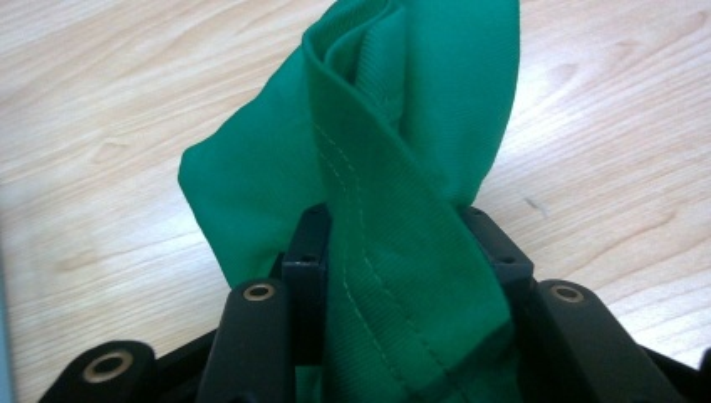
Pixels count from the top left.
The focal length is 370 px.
Prompt: closest to cam between the surface at <94, 146> and the surface at <671, 162>?
Response: The surface at <671, 162>

Prompt: Figure out whether the surface at <535, 195> or the surface at <260, 313> is nearer the camera.
Response: The surface at <260, 313>

Prompt: Can you tell me whether the surface at <591, 175> or the surface at <421, 57> is closer to the camera?
Response: The surface at <421, 57>

Prompt: Give me the range from the camera to the surface at <22, 358>.
Response: 0.183 meters

